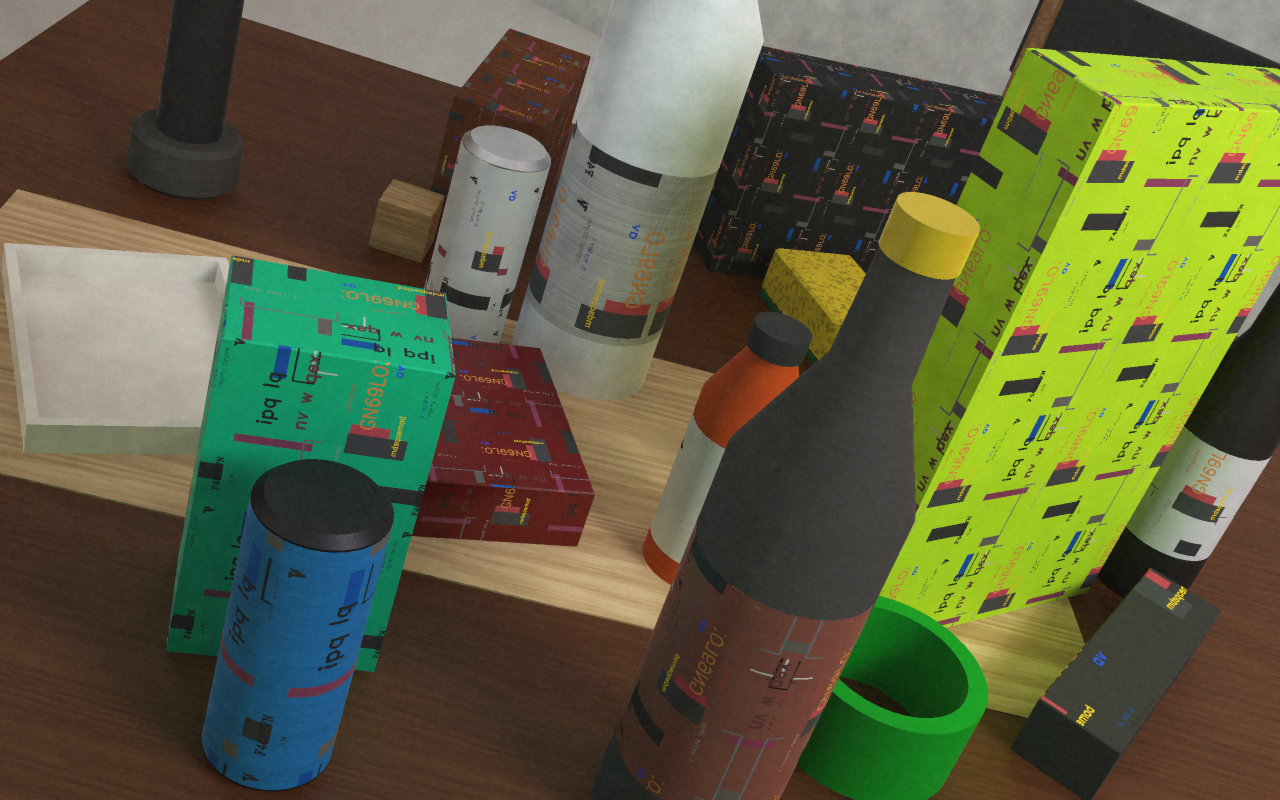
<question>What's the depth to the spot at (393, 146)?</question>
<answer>45.7 inches</answer>
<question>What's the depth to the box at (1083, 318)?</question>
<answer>28.7 inches</answer>
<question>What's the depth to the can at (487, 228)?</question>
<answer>34.8 inches</answer>
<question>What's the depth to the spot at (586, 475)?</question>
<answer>31.5 inches</answer>
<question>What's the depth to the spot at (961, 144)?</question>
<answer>44.5 inches</answer>
